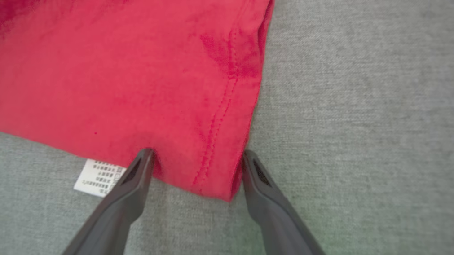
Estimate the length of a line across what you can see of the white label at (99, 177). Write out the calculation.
Actual size: about 1.7 cm
Opposite edges: (94, 196), (104, 162)
Size in the image = sqrt((104 - 94)^2 + (196 - 162)^2) = 35 px
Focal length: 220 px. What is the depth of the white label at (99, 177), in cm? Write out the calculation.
Depth = focal length * actual size / size in the image = 220 * 1.7 / 35 = 10.7 cm
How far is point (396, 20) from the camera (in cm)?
10.5
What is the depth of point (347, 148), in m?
0.090
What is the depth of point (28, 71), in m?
0.144
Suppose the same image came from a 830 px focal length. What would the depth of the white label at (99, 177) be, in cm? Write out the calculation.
Depth = focal length * actual size / size in the image = 830 * 1.7 / 35 = 40.3 cm
